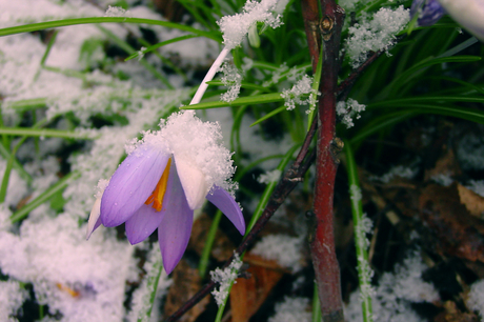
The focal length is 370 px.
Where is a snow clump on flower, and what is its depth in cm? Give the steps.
Pixel: (194, 146)
Edges: (160, 126), (234, 169)
Size in the image = sqrt((234 - 160)**2 + (169 - 126)**2) = 86 px
True size ~ 2.3 cm
Depth = focal length * true size / size in the image = 370 * 2.3 / 86 = 9.9 cm
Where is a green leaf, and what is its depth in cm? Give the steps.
Pixel: (160, 45)
Edges: (124, 60), (198, 35)
Size in the image = sqrt((198 - 124)**2 + (60 - 35)**2) = 78 px
True size ~ 2.6 cm
Depth = focal length * true size / size in the image = 370 * 2.6 / 78 = 12.3 cm
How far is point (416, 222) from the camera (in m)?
0.151
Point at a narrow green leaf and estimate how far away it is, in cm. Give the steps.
Pixel: (239, 101)
Edges: (180, 108), (281, 97)
Size in the image = sqrt((281 - 180)**2 + (108 - 97)**2) = 102 px
True size ~ 2.9 cm
Depth = focal length * true size / size in the image = 370 * 2.9 / 102 = 10.5 cm
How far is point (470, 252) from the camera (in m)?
0.139
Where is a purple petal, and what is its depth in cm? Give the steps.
Pixel: (175, 224)
Edges: (169, 273), (175, 166)
Size in the image = sqrt((175 - 169)**2 + (273 - 166)**2) = 107 px
True size ~ 3.2 cm
Depth = focal length * true size / size in the image = 370 * 3.2 / 107 = 11.1 cm
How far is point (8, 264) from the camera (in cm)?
15.7
